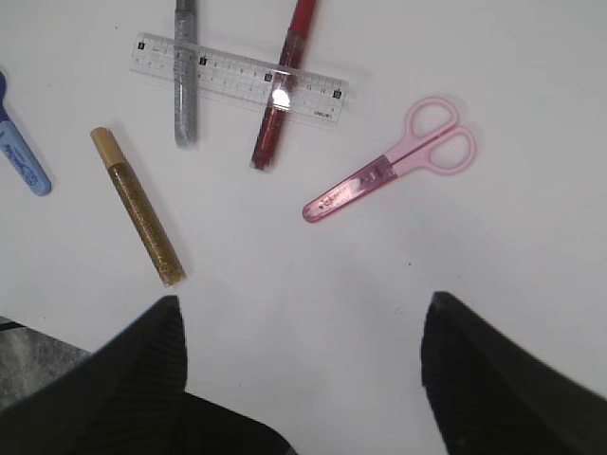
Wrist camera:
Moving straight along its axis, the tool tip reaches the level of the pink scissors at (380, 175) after 193 millimetres.
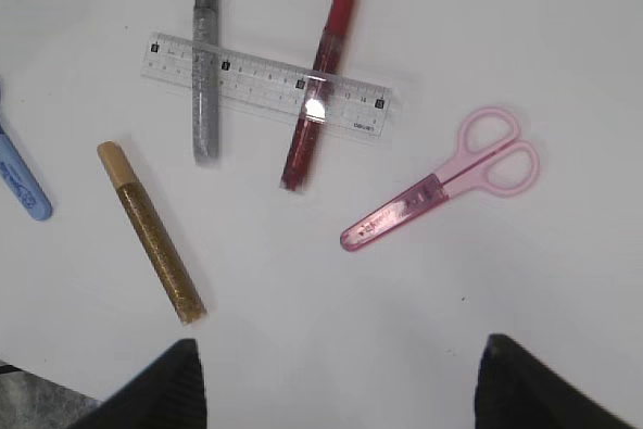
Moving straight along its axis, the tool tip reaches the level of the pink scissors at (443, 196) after 191 millimetres.
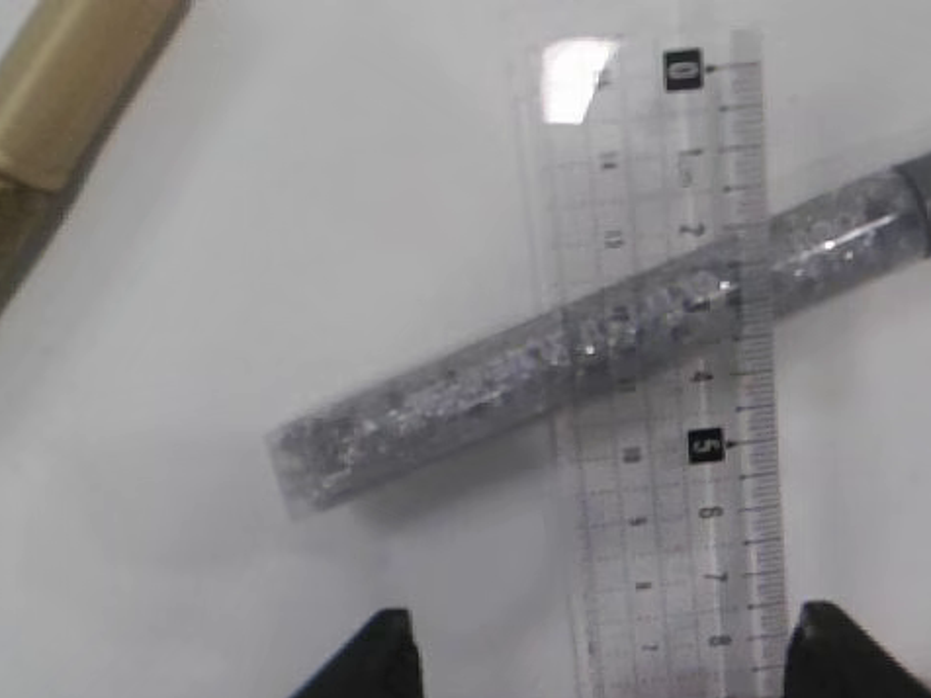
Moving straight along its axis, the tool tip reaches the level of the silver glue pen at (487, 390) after 24 millimetres.
